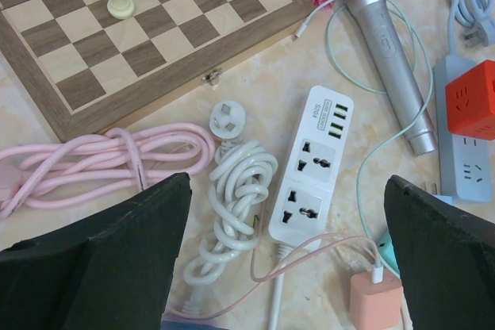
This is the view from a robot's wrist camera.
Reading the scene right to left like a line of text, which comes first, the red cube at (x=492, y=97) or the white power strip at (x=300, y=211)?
the red cube
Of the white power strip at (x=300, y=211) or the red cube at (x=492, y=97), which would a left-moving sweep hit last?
the white power strip
